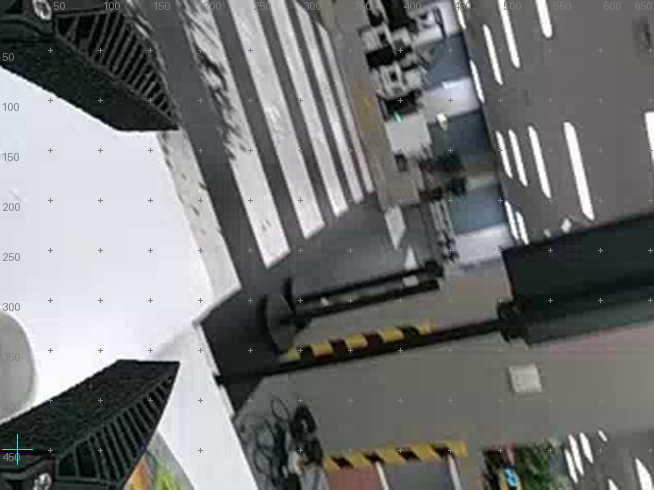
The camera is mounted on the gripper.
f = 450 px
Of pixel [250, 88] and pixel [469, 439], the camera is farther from pixel [250, 88].
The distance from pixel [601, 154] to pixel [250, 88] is 4.0 m.
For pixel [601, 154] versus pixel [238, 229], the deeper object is pixel [601, 154].
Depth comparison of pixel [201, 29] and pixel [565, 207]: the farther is pixel [565, 207].
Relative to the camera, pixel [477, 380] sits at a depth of 2.1 m.
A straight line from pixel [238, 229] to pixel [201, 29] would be 1.2 m long.
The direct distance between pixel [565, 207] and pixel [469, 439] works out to 5.9 m.
